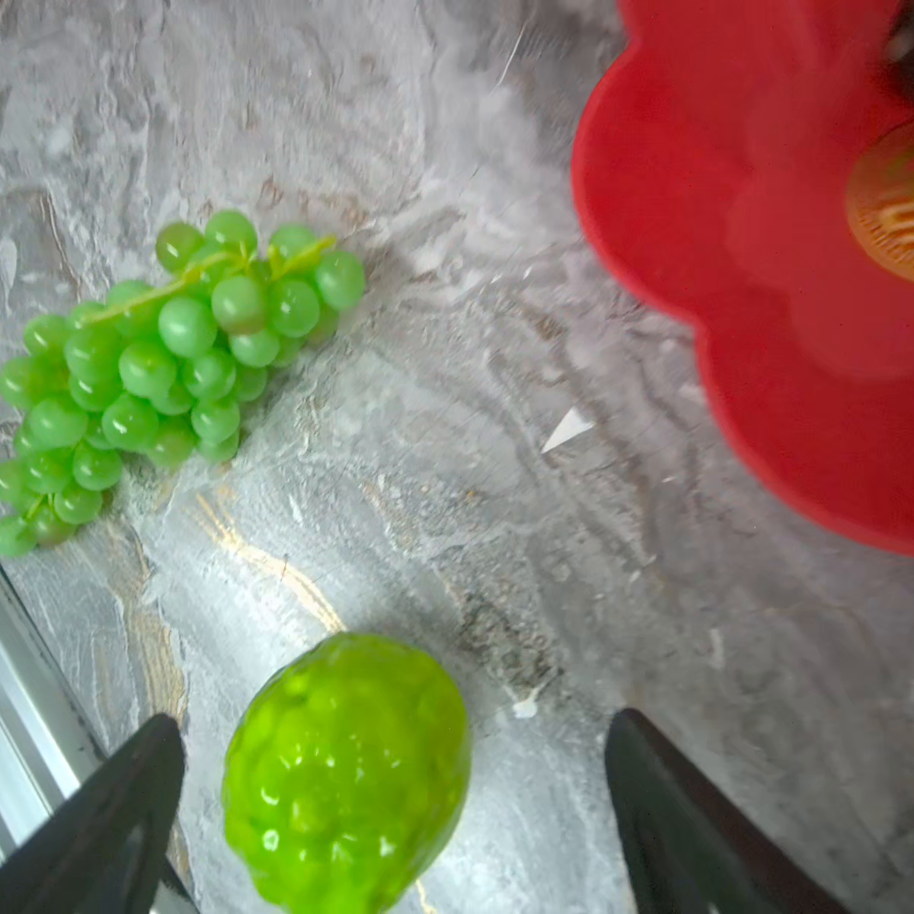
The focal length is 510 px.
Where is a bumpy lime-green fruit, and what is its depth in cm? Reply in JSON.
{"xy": [346, 775], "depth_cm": 12.9}
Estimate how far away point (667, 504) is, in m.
0.18
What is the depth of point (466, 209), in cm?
21.9
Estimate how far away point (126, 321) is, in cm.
17.1
